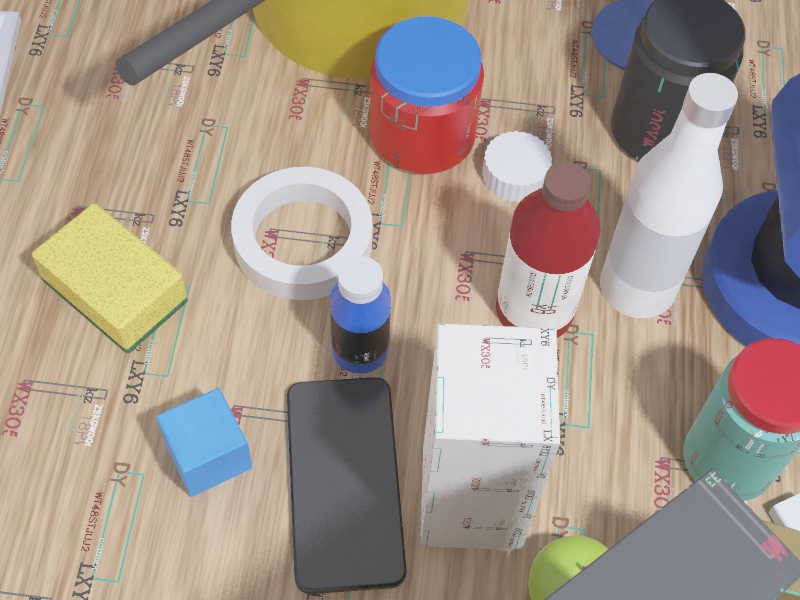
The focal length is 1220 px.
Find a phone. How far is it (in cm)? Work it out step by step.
Pixel: (344, 486)
Edges: (336, 380), (351, 590)
Size in the image = √((351 − 336)² + (590 − 380)²) = 211 px
True size ≈ 15.5 cm
Depth = focal length × true size ÷ size in the image = 1220 × 15.5 ÷ 211 = 89.6 cm
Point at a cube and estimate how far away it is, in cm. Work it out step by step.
Pixel: (205, 441)
Edges: (187, 402), (224, 481)
Size in the image = √((224 − 187)² + (481 − 402)²) = 87 px
True size ≈ 6.3 cm
Depth = focal length × true size ÷ size in the image = 1220 × 6.3 ÷ 87 = 88.3 cm
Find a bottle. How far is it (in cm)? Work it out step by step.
Pixel: (360, 316)
Edges: (330, 315), (389, 315)
Size in the image = 389 − 330 = 59 px
True size ≈ 4.1 cm
Depth = focal length × true size ÷ size in the image = 1220 × 4.1 ÷ 59 = 84.8 cm
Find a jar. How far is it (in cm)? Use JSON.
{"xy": [671, 65], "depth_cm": 90.4}
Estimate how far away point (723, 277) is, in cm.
91.2
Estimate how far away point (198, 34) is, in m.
0.895
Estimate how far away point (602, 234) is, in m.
0.970
